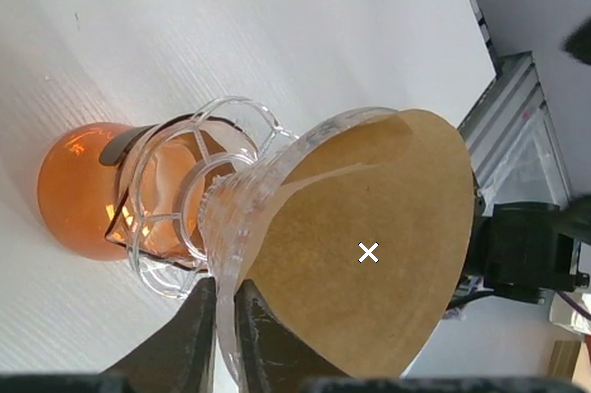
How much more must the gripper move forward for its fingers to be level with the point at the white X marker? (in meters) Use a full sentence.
To be level with the point at the white X marker, the gripper must still advance 0.036 metres.
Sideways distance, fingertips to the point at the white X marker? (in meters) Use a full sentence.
The lateral offset of the point at the white X marker from the gripper fingertips is 0.056 metres right.
